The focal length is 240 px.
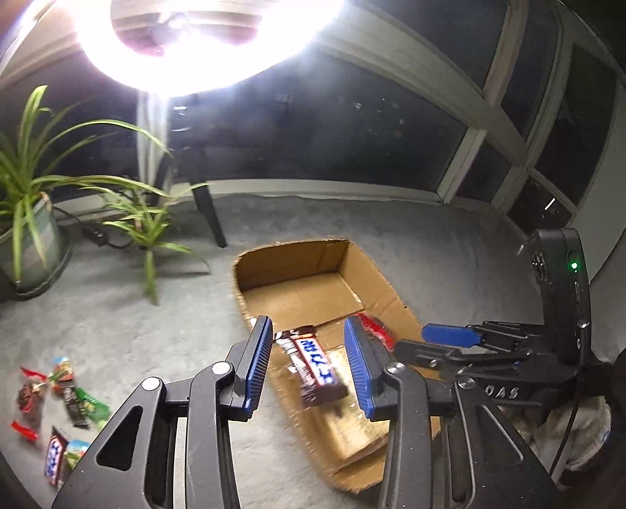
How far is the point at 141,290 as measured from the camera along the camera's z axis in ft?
0.827

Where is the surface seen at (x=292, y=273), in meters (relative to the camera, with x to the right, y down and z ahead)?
(-0.022, 0.019, 0.323)

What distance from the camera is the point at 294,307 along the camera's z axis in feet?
0.976

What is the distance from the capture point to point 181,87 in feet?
0.561

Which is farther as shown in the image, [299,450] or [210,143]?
[210,143]

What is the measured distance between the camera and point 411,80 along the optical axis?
1.247 feet

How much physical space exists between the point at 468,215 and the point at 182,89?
38.96 inches

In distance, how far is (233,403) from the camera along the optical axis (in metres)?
0.066

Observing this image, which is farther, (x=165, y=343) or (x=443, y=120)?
(x=443, y=120)

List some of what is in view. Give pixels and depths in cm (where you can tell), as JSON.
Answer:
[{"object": "chocolate bar", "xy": [317, 367], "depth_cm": 19.2}, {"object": "dark tripod leg", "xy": [209, 219], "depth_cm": 31.1}, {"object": "open cardboard box", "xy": [289, 261], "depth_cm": 30.8}, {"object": "potted plant", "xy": [26, 235]}]

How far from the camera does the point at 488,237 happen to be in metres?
0.718

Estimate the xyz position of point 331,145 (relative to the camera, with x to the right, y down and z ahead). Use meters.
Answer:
(0.051, -0.255, 0.494)

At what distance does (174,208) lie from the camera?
377 millimetres

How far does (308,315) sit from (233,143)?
34.0cm

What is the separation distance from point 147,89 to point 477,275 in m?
0.708

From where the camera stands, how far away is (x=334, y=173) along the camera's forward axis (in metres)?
0.557

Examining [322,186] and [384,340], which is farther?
[322,186]

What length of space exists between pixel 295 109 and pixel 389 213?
0.336 meters
